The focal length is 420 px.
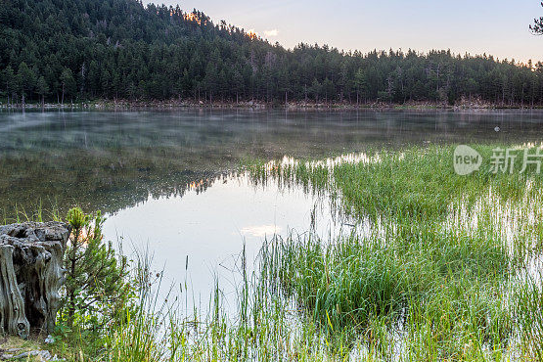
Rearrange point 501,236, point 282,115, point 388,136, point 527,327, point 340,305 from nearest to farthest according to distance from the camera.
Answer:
point 527,327 < point 340,305 < point 501,236 < point 388,136 < point 282,115

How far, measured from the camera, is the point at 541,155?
16945 millimetres

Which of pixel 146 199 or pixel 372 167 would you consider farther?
pixel 372 167

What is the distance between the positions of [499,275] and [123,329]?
5.28 metres

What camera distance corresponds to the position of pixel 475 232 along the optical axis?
771 cm

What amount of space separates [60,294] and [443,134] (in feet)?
118

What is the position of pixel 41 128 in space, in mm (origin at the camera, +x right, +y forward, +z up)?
(-21260, 39279, 4891)

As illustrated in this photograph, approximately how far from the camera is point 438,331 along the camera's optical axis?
4.59m

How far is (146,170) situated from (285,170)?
602cm

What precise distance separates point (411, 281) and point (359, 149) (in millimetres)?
19528

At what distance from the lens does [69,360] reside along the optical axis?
3.95 meters

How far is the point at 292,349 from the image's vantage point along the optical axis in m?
4.54

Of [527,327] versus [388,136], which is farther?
[388,136]

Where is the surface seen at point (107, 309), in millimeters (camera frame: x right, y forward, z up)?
(-1892, 4989, -1476)

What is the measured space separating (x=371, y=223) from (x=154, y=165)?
12732 mm

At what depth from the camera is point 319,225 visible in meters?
10.0

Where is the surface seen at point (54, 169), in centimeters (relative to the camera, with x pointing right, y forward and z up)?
(-907, 1782, 49)

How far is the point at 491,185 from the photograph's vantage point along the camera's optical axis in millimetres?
12540

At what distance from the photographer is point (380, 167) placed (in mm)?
15154

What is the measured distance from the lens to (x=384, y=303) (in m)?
5.53

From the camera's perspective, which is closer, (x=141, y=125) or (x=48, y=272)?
(x=48, y=272)

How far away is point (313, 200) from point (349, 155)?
32.6 feet

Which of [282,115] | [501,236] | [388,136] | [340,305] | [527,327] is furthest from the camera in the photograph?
[282,115]
